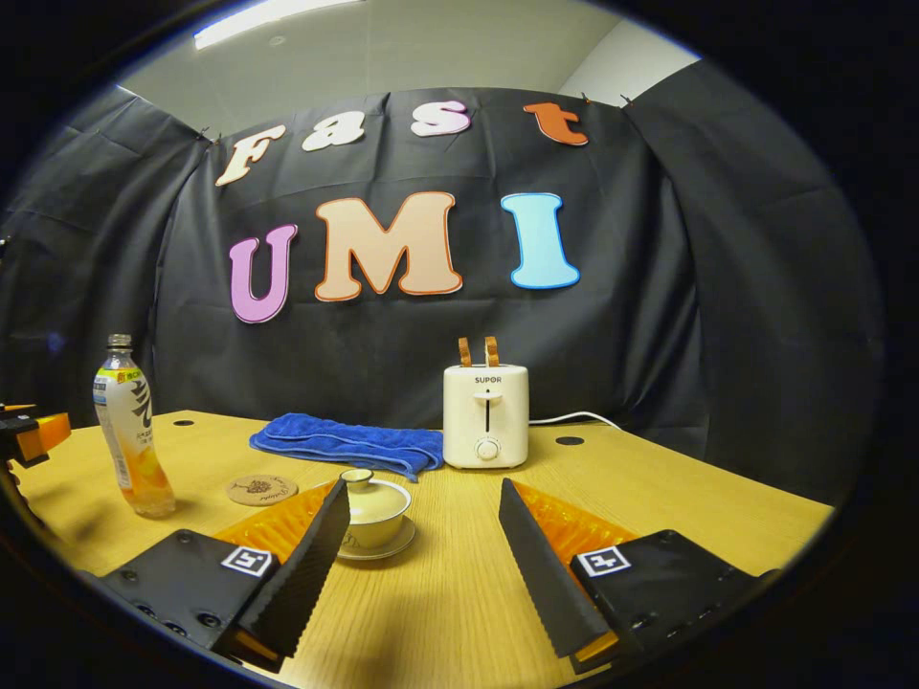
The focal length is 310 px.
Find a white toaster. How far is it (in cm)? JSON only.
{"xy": [486, 395], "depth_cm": 42.5}
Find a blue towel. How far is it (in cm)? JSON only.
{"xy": [299, 436], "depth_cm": 49.9}
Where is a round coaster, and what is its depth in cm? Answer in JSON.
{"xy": [260, 489], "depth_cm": 31.5}
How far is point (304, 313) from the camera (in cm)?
80.2
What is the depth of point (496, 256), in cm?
73.5
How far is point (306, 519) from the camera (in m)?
0.100
